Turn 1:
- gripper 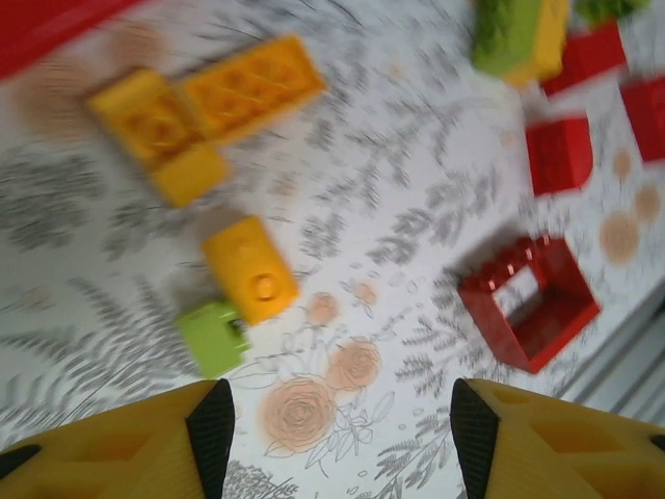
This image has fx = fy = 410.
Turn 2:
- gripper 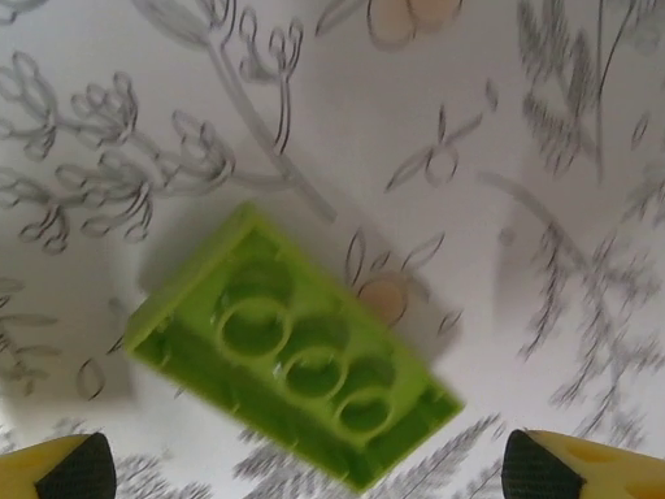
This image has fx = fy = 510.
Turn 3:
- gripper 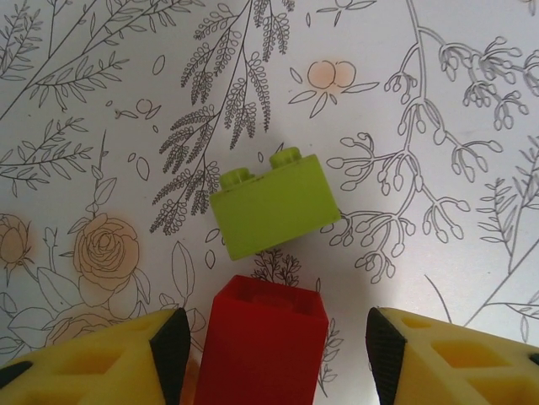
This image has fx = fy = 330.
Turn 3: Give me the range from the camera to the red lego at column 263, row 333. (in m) 0.088 m
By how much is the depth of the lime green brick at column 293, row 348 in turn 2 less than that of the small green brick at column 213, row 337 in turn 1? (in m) 0.084 m
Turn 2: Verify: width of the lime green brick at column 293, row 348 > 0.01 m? yep
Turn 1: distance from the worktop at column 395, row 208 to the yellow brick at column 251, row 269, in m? 0.098 m
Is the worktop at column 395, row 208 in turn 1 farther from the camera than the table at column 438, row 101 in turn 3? yep
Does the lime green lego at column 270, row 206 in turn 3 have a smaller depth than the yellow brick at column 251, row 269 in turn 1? yep
